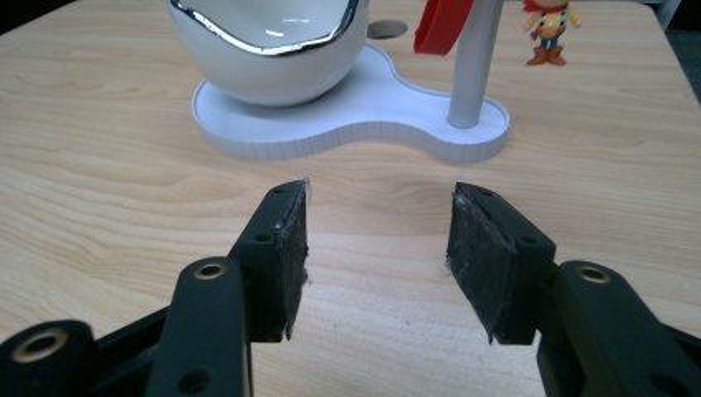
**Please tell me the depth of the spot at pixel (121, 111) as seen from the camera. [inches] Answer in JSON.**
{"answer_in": 12.8}

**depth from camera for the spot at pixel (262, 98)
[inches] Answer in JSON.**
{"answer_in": 9.5}

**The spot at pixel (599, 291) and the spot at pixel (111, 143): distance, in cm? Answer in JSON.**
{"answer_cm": 33.8}

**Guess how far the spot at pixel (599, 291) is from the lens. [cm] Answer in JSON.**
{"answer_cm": 6.4}

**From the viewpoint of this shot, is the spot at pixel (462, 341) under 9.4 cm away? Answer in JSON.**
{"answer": false}

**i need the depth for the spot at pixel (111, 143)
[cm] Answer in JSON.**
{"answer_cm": 29.3}

